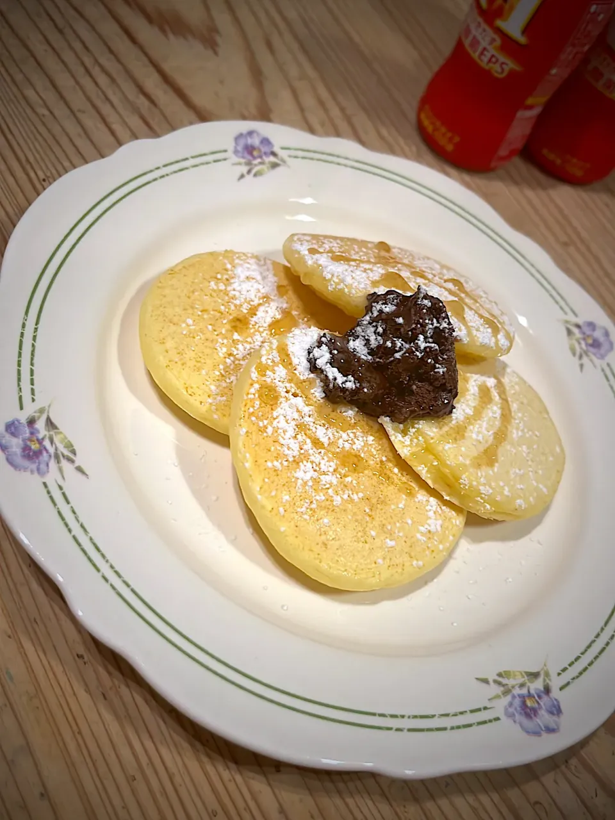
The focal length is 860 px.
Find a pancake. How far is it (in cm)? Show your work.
Location: (331, 478)
Opposite edges: (243, 372), (412, 576)
Size in the image = sqrt((412 - 243)^2 + (576 - 372)^2) = 265 px
Actual size ≈ 9.3 cm
Distance from the camera = focal length * actual size / size in the image = 860 * 9.3 / 265 = 30.2 cm
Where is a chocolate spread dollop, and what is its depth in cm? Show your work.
Location: (393, 359)
Opposite edges: (312, 372), (453, 346)
Size in the image = sqrt((453 - 312)^2 + (372 - 346)^2) = 143 px
Actual size ≈ 5.0 cm
Distance from the camera = focal length * actual size / size in the image = 860 * 5.0 / 143 = 30.1 cm
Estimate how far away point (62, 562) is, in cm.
26.4
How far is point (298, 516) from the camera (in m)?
0.292
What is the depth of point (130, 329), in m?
0.326
